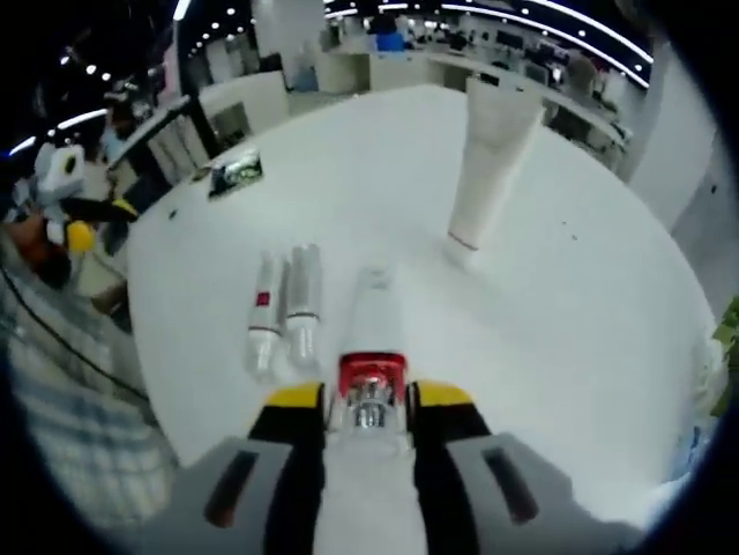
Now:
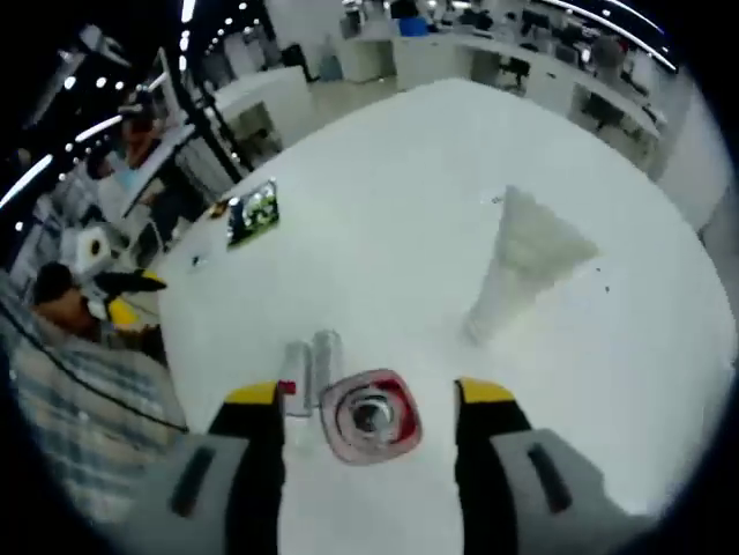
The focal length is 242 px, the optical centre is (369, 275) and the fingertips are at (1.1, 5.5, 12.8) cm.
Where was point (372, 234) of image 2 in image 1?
[349, 182]
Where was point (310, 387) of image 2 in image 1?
[285, 298]
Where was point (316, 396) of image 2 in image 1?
[292, 304]
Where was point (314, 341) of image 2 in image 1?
[292, 254]
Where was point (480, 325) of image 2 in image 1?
[457, 246]
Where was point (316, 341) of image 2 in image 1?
[294, 253]
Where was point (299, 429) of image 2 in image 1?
[269, 345]
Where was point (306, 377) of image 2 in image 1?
[282, 287]
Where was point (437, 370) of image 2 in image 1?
[417, 283]
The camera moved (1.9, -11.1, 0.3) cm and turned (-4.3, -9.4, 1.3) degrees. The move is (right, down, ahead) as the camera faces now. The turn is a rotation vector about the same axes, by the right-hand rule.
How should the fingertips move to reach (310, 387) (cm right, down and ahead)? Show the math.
In image 1: (285, 298)
Lens distortion: too large to triangulate
Depth by eye ≈ 22.5 cm
Right of the camera ≈ -6.2 cm
Down from the camera ≈ 11.6 cm
Offset = (right, down, depth) - fingertips = (-6.2, 11.6, 22.5) - (1.1, 5.5, 12.8) = (-7.3, 6.1, 9.7) cm
Is that point where the fingertips would close? no
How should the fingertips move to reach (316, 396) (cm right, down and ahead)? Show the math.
In image 1: (292, 304)
Lens distortion: too large to triangulate
Depth by eye ≈ 21.8 cm
Right of the camera ≈ -5.3 cm
Down from the camera ≈ 12.1 cm
Offset = (right, down, depth) - fingertips = (-5.3, 12.1, 21.8) - (1.1, 5.5, 12.8) = (-6.4, 6.6, 9.0) cm
Is that point where the fingertips would close? no
